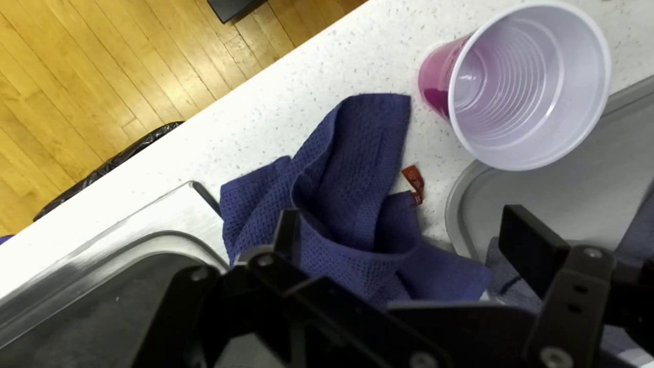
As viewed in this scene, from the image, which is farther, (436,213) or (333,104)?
(436,213)

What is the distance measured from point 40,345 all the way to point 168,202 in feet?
0.712

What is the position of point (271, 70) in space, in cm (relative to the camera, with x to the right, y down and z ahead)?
(-4.9, -8.9, 30.6)

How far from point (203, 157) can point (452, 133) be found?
0.220m

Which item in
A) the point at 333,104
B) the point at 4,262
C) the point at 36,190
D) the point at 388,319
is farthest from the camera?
the point at 36,190

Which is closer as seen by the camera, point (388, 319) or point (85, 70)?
point (388, 319)

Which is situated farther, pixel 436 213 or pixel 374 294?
pixel 436 213

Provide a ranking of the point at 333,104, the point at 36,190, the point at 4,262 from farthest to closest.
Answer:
the point at 36,190, the point at 4,262, the point at 333,104

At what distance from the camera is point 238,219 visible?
0.318 metres

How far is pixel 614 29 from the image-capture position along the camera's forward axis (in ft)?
1.032

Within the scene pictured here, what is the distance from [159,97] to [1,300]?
2.974 feet

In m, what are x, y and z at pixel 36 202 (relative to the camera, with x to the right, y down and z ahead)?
(-0.965, 0.075, 1.223)

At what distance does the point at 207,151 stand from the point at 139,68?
0.977 metres

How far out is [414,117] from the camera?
326 millimetres

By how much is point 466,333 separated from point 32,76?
4.649 ft

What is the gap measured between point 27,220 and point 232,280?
4.901 feet

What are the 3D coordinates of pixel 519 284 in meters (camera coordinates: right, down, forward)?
(0.184, 0.102, 0.362)

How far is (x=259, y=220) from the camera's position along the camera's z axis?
315mm

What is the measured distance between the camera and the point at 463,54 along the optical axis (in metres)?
0.196

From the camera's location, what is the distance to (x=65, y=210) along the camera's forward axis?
0.330 m

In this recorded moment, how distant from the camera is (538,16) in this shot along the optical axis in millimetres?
206

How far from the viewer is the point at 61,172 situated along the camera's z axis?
120.0 cm

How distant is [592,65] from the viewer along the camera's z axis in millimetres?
211
